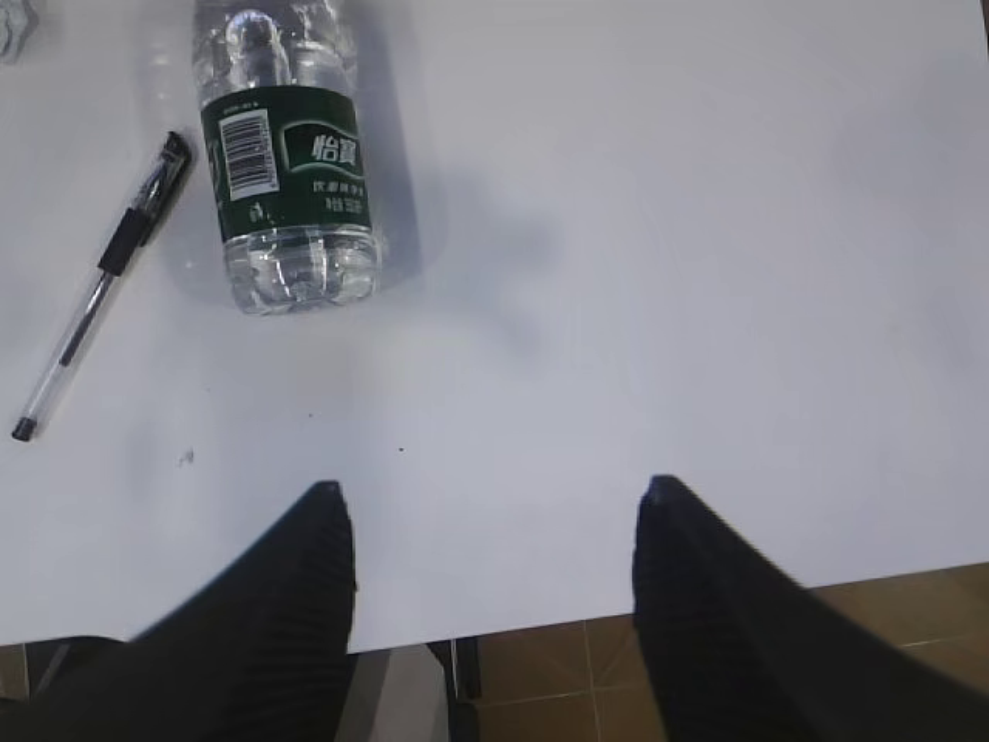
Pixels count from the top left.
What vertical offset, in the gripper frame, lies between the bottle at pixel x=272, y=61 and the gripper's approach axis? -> Estimate: 5.0 cm up.
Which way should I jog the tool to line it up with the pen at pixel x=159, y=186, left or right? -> Pretty sure it's left.
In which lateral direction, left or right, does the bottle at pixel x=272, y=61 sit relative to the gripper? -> I'm going with left.
